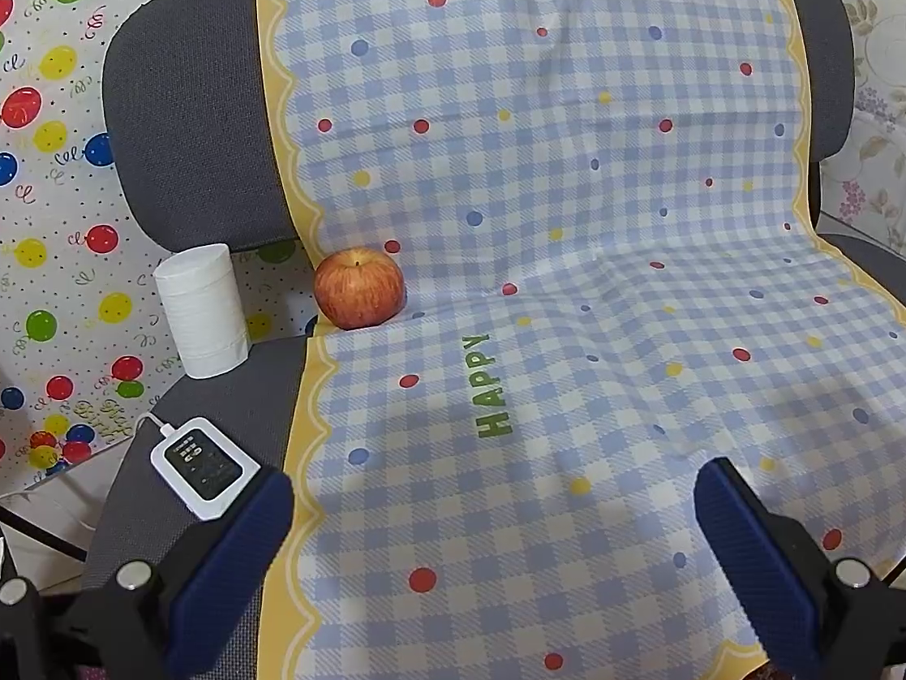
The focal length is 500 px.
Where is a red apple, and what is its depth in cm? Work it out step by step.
Pixel: (359, 289)
Edge pixels: (315, 296), (403, 279)
Apparent span = sqrt((403 - 315)**2 + (296 - 279)**2) = 90 px
Actual span ~ 8.0 cm
Depth = focal length * actual span / apparent span = 500 * 8.0 / 90 = 44.4 cm
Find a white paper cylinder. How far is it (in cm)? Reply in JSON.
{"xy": [203, 312], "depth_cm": 37.5}
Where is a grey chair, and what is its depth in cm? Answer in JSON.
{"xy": [186, 109], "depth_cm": 35.0}
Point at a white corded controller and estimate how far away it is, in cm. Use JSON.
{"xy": [202, 471], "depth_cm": 29.3}
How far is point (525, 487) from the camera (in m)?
0.287
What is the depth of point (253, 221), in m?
0.409
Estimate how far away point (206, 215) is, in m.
0.394
